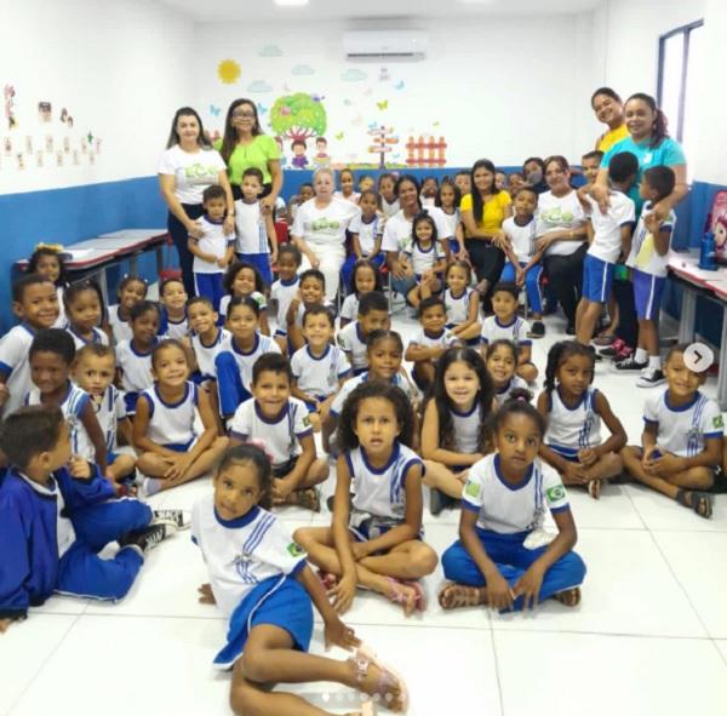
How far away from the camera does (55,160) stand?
5.18 m

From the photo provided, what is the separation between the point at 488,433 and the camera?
2.36m

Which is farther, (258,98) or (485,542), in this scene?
(258,98)

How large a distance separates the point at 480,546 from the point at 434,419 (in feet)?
2.25

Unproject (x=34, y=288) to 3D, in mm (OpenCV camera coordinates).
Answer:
(-1320, -277, 3037)

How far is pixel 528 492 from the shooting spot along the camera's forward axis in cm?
213

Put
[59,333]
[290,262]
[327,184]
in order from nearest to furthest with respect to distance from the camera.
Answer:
[59,333] < [290,262] < [327,184]

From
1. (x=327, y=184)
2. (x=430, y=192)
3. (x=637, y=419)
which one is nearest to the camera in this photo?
(x=637, y=419)

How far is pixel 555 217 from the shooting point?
529 centimetres

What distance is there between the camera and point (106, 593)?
2.13m

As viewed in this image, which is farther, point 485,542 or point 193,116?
point 193,116

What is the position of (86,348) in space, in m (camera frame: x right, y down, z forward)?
(-1.04, -0.04, 2.84)

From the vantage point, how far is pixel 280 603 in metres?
1.80

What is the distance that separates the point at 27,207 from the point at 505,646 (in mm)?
4114

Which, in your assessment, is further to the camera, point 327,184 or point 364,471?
point 327,184

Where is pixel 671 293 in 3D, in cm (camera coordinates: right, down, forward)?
(223, -46, 547)

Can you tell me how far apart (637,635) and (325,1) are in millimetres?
6677

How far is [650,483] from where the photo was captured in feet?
9.23

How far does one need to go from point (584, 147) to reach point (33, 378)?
6975 millimetres

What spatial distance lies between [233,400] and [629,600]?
1766 mm

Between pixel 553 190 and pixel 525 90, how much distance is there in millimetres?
3450

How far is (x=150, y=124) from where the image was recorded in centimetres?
704

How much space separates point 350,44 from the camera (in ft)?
26.4
